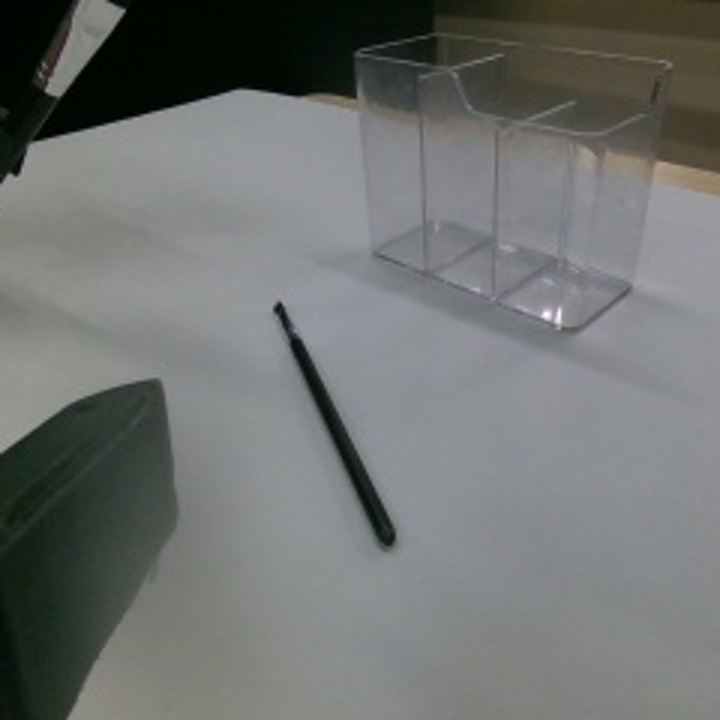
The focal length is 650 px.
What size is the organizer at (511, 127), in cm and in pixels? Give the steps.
Actual size: about 13.1 cm
Edges: (366, 165), (646, 198)
Size in pixels = sqrt((646 - 366)^2 + (198 - 165)^2) = 282 px
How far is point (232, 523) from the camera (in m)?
0.201
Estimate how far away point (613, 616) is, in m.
0.171
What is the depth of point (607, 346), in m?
0.273
